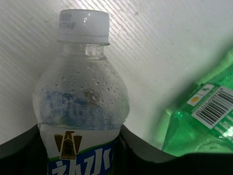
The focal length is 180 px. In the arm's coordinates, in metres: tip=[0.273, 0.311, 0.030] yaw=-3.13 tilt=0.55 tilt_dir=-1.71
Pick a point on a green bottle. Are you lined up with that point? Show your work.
Green bottle: at (206, 113)
Going straight down, the gripper lands at: (82, 120)
Gap right in the image ≈ 0.091 m
Gap up in the image ≈ 0.013 m
Image right, in the arm's axes = (cos(yaw), sin(yaw)) = (cos(-3.13), sin(-3.13)) = (-1.000, -0.012)
Image up, in the arm's axes = (-sin(yaw), cos(yaw)) = (0.012, -1.000)
Move = gap right × image right + gap up × image up = 0.091 × (-1.000, -0.012) + 0.013 × (0.012, -1.000) = (-0.091, -0.014) m
New position = tip + move = (0.273, 0.311) + (-0.091, -0.014) = (0.182, 0.297) m
Distance to move = √((-0.091)² + (-0.014)²) = 0.092 m
Lined up (within 0.02 m)? 0.092 ≥ 0.02, so no
